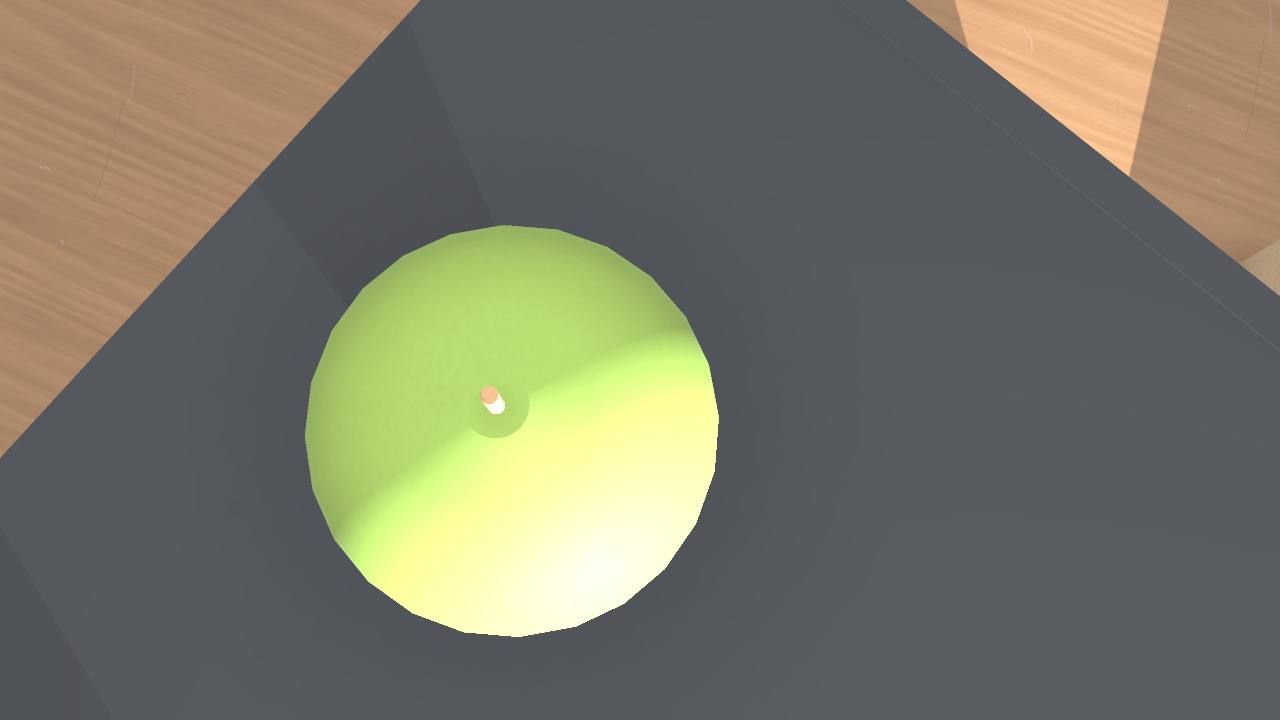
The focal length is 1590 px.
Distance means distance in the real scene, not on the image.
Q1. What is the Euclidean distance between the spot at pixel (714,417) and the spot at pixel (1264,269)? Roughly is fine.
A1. about 0.52 m

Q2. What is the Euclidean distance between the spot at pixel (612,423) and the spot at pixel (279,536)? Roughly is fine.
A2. about 0.08 m

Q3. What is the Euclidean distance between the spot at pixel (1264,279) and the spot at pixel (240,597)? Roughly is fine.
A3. about 0.54 m

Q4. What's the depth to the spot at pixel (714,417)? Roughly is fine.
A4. about 0.24 m

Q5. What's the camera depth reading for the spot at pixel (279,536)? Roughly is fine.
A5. about 0.28 m

